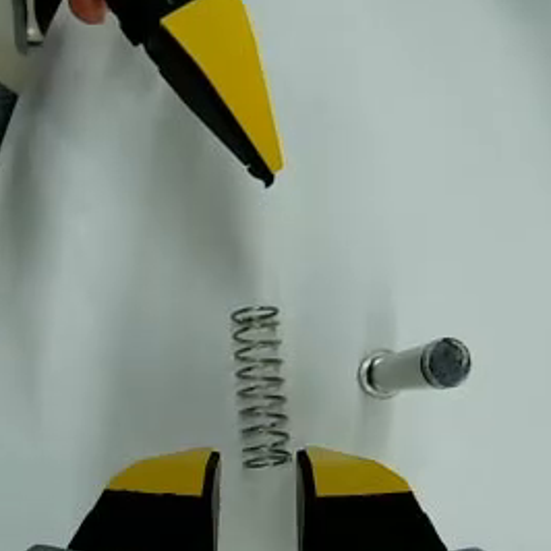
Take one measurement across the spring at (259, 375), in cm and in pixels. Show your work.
Real size ≈ 5.4 cm
Edge pixels: (253, 306), (267, 467)
Apparent size = sqrt((267 - 253)^2 + (467 - 306)^2) = 162 px
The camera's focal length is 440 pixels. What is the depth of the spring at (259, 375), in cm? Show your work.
Distance = focal length * real size / apparent size = 440 * 5.4 / 162 = 14.7 cm
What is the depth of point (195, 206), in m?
0.160
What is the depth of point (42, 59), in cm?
19.4
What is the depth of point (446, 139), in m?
0.164
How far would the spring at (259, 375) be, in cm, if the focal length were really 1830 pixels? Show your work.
Distance = focal length * real size / apparent size = 1830 * 5.4 / 162 = 61.0 cm
